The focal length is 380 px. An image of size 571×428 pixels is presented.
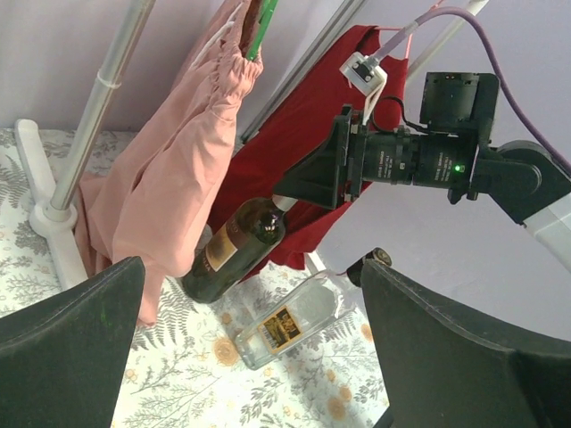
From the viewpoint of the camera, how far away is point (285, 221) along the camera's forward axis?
0.53m

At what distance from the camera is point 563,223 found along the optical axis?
37.3cm

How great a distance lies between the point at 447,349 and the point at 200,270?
0.52 metres

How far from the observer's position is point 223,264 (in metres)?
0.54

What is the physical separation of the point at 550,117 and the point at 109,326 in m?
0.77

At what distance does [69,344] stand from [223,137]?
0.23m

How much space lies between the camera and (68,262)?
49.1 centimetres

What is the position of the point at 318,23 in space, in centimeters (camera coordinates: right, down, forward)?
(7.0, -42.0, 85.3)

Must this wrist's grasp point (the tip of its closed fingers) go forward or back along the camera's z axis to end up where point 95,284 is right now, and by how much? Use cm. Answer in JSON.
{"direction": "back", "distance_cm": 4.1}

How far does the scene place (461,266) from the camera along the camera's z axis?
798 mm

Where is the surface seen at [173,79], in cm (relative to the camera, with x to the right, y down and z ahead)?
(-21.4, -25.5, 71.7)

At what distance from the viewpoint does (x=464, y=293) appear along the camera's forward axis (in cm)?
80.3

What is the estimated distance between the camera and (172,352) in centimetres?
52.6

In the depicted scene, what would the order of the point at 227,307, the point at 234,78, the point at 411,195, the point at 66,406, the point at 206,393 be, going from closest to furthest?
the point at 66,406 < the point at 234,78 < the point at 206,393 < the point at 227,307 < the point at 411,195

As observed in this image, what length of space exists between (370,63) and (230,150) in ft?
0.57

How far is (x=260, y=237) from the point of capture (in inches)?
20.12

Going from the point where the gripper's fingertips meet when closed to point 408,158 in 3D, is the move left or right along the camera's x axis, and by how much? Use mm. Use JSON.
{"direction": "right", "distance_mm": 139}

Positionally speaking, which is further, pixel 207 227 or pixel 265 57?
pixel 265 57

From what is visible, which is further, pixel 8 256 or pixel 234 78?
pixel 8 256

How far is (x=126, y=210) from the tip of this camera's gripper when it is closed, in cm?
26.4

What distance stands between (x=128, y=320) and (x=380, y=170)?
337 millimetres

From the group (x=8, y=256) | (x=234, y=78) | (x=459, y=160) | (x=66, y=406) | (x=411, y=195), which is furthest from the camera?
(x=411, y=195)

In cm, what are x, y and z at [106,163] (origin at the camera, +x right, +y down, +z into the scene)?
(-32.0, -9.0, 66.5)

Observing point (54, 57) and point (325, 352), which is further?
point (325, 352)

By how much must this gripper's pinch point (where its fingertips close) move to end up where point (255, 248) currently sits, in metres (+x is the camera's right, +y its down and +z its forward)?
(-0.029, 0.026, 0.370)

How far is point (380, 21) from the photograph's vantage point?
82.4 cm

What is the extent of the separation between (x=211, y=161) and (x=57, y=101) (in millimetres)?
453
